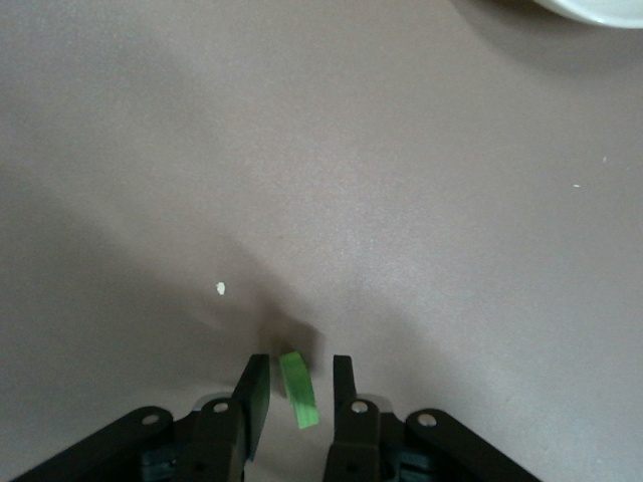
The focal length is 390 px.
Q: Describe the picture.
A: A black two-fingered gripper is over a plain greyish surface with a small green strip between its fingertips, a few white specks, and the edge of a white rounded object at the top right.
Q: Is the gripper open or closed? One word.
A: Open
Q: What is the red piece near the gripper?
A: It's green, not red; a small flat strip.
Q: Check: pixel (218, 145) nearer than 0.08 meters to camera?
A: no
Q: How far is the point at (297, 391) from where the picture was taken in m?
A: 0.149 meters
Q: How far off is pixel (71, 326) from whoever took this picture in m?
A: 0.138 meters
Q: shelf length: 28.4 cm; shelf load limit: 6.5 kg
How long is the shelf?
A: 28.4 cm
Q: Quick check: how far is the point at (297, 391) from pixel (175, 355) in m?
A: 0.050 meters
